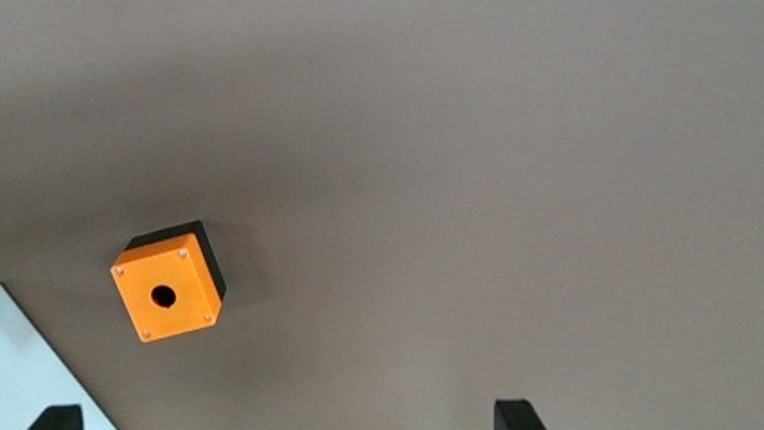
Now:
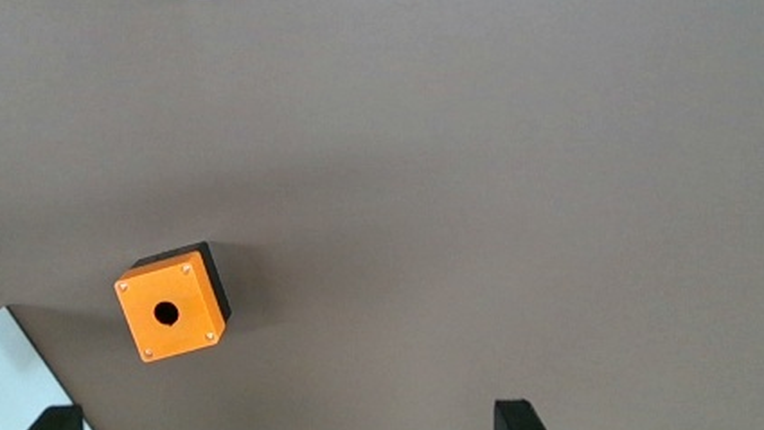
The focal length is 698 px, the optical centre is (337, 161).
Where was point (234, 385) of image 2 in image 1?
[230, 356]
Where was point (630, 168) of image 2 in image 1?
[624, 151]
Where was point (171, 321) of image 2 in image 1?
[169, 303]
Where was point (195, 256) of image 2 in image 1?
[190, 239]
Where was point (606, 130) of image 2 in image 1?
[603, 113]
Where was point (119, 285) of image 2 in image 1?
[116, 269]
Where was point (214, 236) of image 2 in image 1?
[208, 215]
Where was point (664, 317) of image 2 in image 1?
[649, 293]
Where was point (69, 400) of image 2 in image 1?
[68, 370]
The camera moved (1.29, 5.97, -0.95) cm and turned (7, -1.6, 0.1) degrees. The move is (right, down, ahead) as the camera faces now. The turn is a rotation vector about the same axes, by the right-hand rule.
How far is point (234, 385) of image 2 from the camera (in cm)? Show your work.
In image 1: (230, 356)
Lens distortion: small
With the camera's turn undone = (230, 356) rotated by (-7, 1.6, -0.1) degrees = (246, 451)
Disparity in y = 451 - 385 = 66 px
Pixels from centre = 451 - 161 = 290 px
Depth = (focal length * move down - pixels from centre * move ahead) / disparity = (698 * 5.97 - 290 * (-0.95)) / 66 = (4167.06 - (-275.5)) / 66 = 4442.56 / 66 = 67.3 cm
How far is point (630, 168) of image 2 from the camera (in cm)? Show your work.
In image 1: (624, 151)
Lens distortion: small
With the camera's turn undone = (624, 151) rotated by (-7, 1.6, -0.1) degrees = (649, 236)
Disparity in y = 236 - 168 = 68 px
Pixels from centre = 236 - 161 = 75 px
Depth = (focal length * move down - pixels from centre * move ahead) / disparity = (698 * 5.97 - 75 * (-0.95)) / 68 = (4167.06 - (-71.25)) / 68 = 4238.31 / 68 = 62.3 cm
